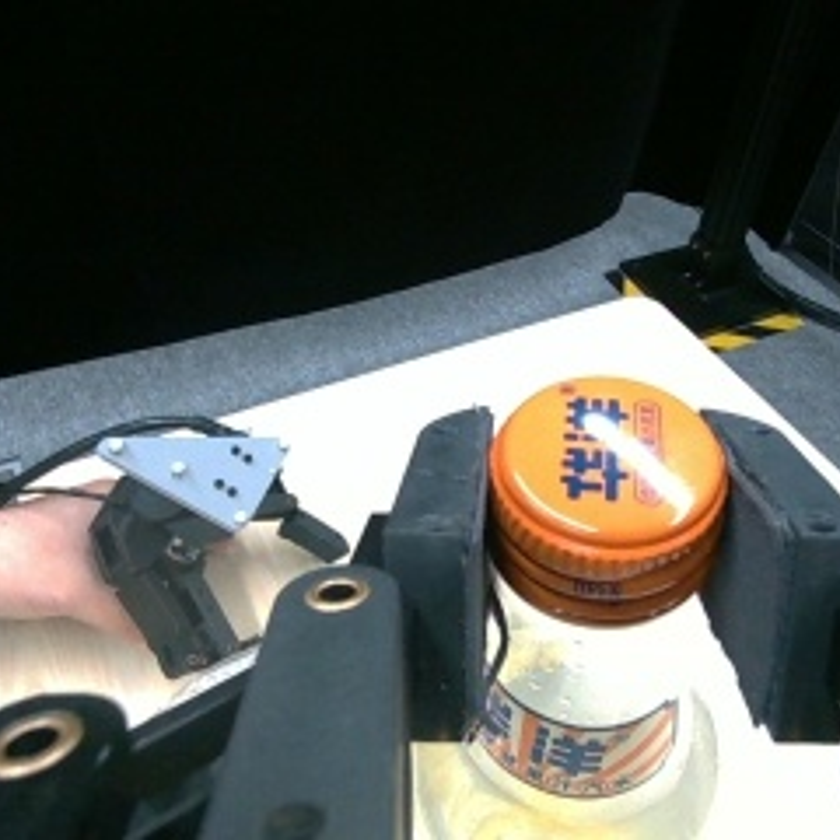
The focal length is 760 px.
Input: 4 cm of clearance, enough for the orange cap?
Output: Yes.
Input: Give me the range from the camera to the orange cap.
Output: 8.8 cm.
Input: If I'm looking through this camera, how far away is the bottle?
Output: 9.3 cm.
